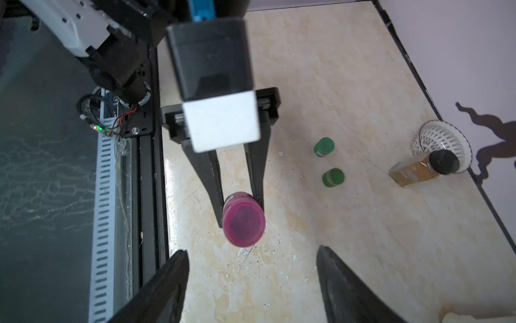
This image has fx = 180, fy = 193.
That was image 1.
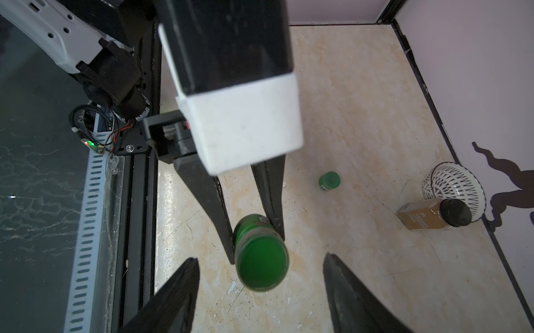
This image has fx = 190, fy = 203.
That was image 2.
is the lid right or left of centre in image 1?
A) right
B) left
A) right
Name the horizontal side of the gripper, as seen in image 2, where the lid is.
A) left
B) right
B) right
